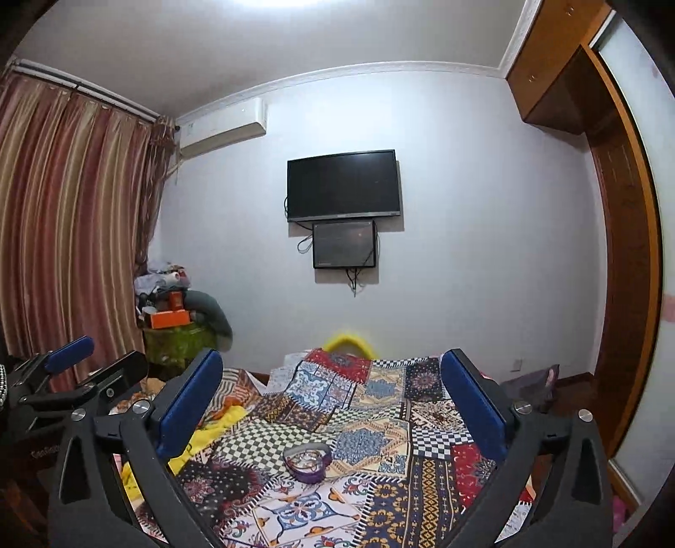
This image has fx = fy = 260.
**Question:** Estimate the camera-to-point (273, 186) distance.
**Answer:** 1.78 metres

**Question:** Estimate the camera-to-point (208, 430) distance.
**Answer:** 0.59 metres

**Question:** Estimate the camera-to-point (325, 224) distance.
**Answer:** 1.63 metres

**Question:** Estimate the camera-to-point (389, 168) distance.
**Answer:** 1.52 metres

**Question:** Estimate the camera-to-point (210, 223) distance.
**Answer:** 1.93 metres

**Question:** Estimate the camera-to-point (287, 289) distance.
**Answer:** 1.79 metres

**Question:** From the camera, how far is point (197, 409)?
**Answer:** 0.09 metres

